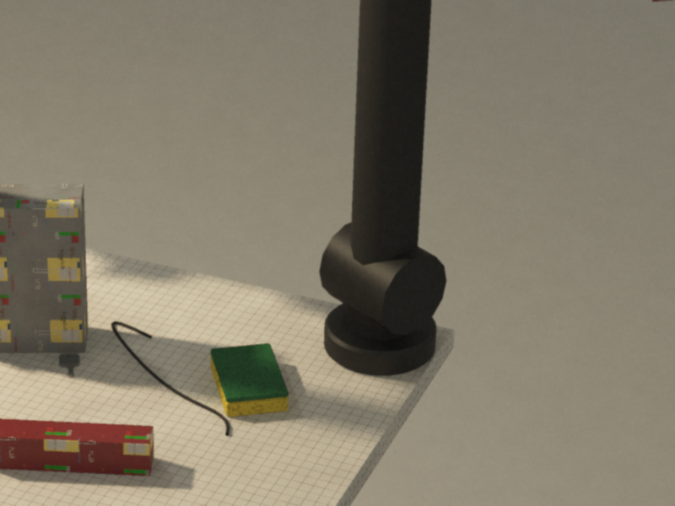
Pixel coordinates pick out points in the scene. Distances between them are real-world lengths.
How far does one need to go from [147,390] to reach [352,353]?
0.25 meters

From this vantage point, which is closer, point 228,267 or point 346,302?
point 346,302

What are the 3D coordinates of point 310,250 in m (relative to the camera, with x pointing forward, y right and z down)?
(4.791, -0.059, -0.006)

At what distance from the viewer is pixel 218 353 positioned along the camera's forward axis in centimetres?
267.5

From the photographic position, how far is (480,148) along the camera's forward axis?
17.188 ft

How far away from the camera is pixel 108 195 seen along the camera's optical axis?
16.349ft

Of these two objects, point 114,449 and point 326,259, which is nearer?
point 114,449

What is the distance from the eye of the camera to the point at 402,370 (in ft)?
8.82

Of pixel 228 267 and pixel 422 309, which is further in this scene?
pixel 228 267

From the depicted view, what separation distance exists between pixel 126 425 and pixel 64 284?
0.24 meters

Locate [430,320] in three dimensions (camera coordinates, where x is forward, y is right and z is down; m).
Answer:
(2.740, 0.115, 0.084)

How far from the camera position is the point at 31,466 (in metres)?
2.50

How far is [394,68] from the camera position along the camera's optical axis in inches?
99.19

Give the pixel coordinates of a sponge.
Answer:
(249, 379)

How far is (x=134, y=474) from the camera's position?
2496mm

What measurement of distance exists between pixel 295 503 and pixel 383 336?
30.9 centimetres

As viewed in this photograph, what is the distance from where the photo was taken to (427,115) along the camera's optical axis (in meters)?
5.38

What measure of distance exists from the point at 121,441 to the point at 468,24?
3.53 m
